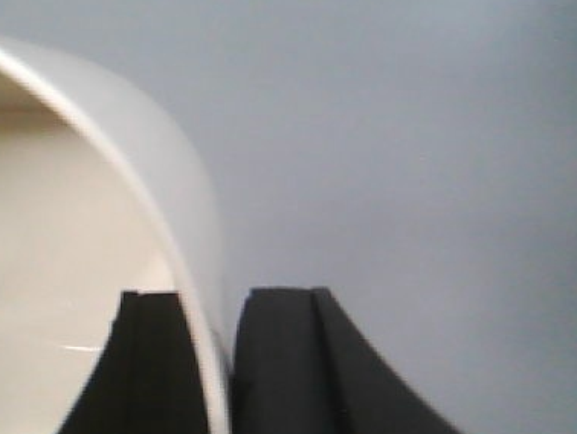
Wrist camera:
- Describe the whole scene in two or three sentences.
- A pale, round-rimmed object that looks like a cup or bowl fills the left side, with a cream-coloured interior. Two dark gripper fingers reach in from the bottom, one on each side of its rim. The rest of the view is a plain, blurry blue-grey surface.
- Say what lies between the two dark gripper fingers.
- The pale object's curved rim
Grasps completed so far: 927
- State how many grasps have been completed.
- 927 grasps have been completed so far.
- Compared to the spot at pixel (486,292), how much farther from the lens is the spot at pixel (321,60)?
- The spot at pixel (321,60) is farther by 0.21 meters.
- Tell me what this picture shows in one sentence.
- It shows a close, blurry view of dark gripper fingers on either side of the rim of a pale, rounded object, against a blue-grey background.
- Looking at this photo, what's the depth of the spot at pixel (486,352)?
- 1.16 meters from the camera.
- What is the depth separation between the spot at pixel (64,297) and the point at (469,26), the farther of the two?
- Just about 1.33 meters.
- Looking at this photo, what's the depth of the spot at pixel (255,260)?
- 1.20 meters.
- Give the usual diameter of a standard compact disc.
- 12 centimetres
